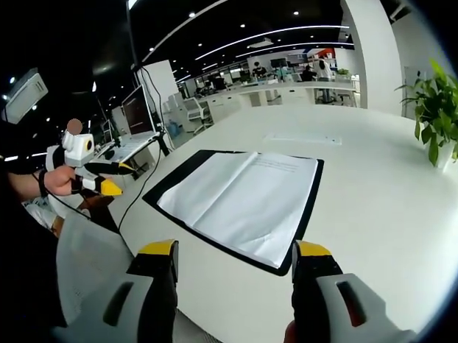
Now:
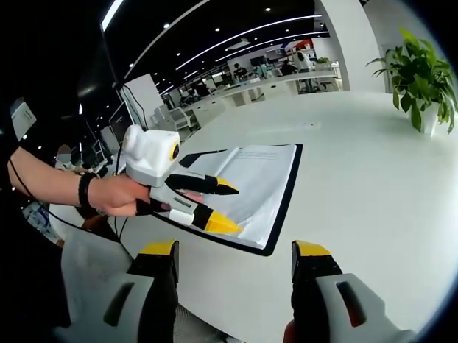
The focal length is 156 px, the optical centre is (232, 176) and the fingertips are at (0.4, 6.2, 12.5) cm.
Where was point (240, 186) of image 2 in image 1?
[258, 197]
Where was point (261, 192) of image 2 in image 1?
[280, 208]
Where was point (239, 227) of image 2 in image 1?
[256, 243]
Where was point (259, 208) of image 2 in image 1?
[278, 225]
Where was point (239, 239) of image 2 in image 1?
[254, 255]
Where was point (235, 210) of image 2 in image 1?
[252, 222]
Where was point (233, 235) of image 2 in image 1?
[249, 250]
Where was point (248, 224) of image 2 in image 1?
[266, 242]
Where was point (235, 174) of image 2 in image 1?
[253, 182]
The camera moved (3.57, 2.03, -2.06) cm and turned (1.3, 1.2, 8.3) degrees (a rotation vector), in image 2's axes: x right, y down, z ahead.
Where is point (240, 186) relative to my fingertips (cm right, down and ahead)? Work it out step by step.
Same point in image 1: (258, 197)
Lens distortion: small
Without the rotation = (258, 197) rotated by (-1.3, -1.2, -8.3) degrees = (258, 197)
Shift in x = 258 − 240 = 18 px
Pixels from centre = 258 − 232 = 26 px
Depth = (focal length × move right − pixels from centre × move ahead) / shift = (156 × 3.57 − 26 × (-2.06)) / 18 = (556.92 − (-53.56)) / 18 = 610.48 / 18 = 33.9 cm
Right of the camera = (x − centre x) × depth / focal length = (240 − 232) × 33.9 / 156 = 1.7 cm
Down from the camera = (y − centre y) × depth / focal length = (186 − 176) × 33.9 / 156 = 2.2 cm
Offset = (right, down, depth) − fingertips = (1.7, 2.2, 33.9) − (0.4, 6.2, 12.5) = (1.3, -4.0, 21.4) cm
Between the fingers? no
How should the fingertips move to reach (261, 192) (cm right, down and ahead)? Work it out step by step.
Same point in image 1: (280, 208)
Lens distortion: too large to triangulate
Depth by eye ≈ 30.2 cm
Right of the camera ≈ 5.8 cm
Down from the camera ≈ 3.2 cm
Offset = (right, down, depth) − fingertips = (5.8, 3.2, 30.2) − (0.4, 6.2, 12.5) = (5.4, -3.0, 17.7) cm
Between the fingers? no
